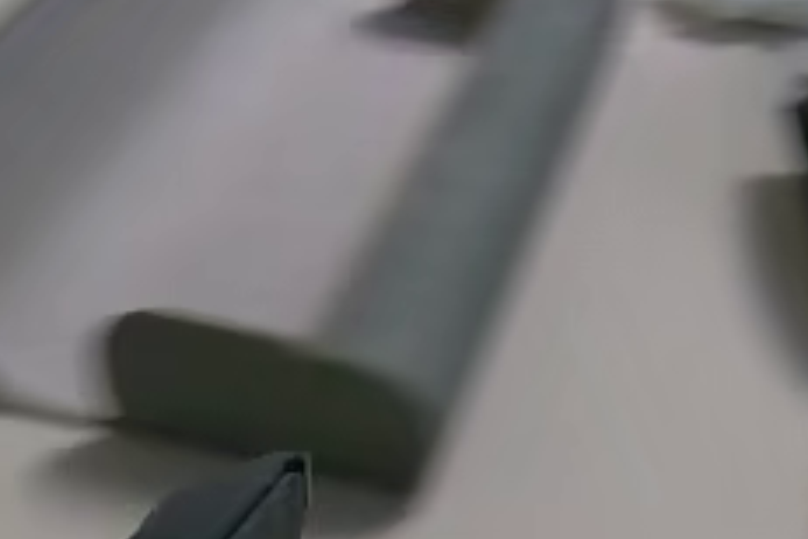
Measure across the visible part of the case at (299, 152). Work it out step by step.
Physical span ≈ 9.7 cm
Endpoints: (8, 18), (523, 256)
Span in the image = √((523 − 8)² + (256 − 18)²) = 567 px
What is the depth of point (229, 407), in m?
0.228
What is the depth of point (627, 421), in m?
0.244
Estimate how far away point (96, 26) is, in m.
0.256
